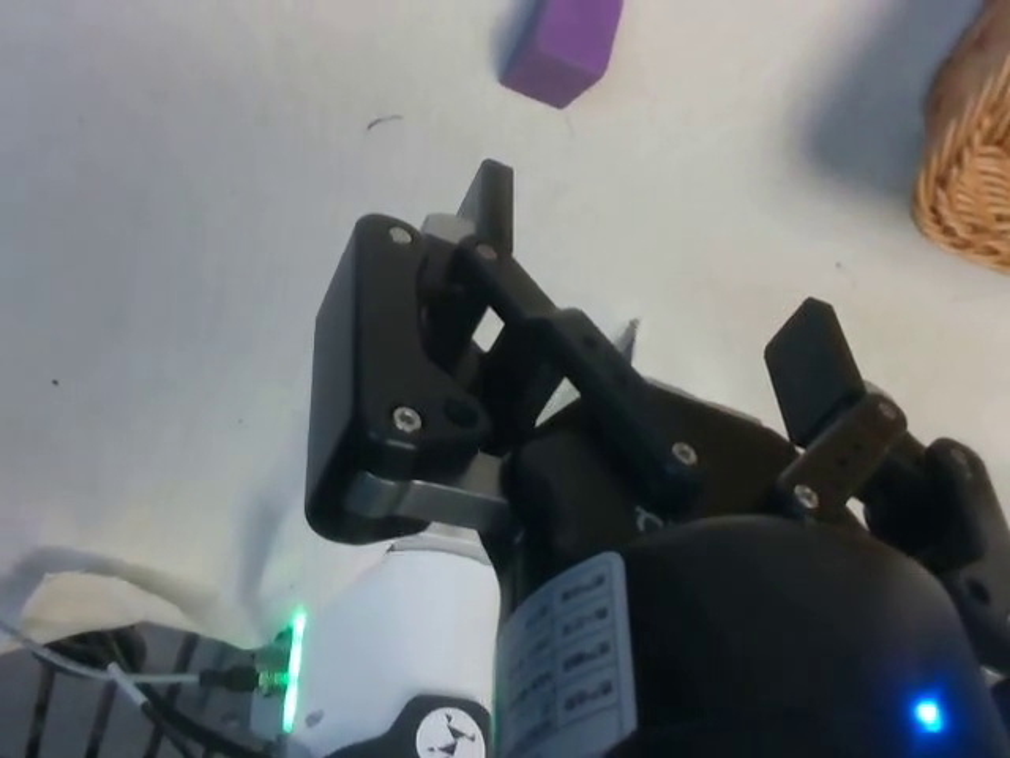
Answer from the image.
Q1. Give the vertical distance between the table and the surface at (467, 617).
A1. 5.4 cm

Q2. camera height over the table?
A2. 37.5 cm

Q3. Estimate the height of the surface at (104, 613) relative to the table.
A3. 2.0 cm

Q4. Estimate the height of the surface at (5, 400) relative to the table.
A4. 0.0 cm

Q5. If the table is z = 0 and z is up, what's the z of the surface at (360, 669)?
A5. 8.5 cm

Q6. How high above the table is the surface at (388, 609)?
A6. 5.1 cm

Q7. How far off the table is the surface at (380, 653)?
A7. 7.7 cm

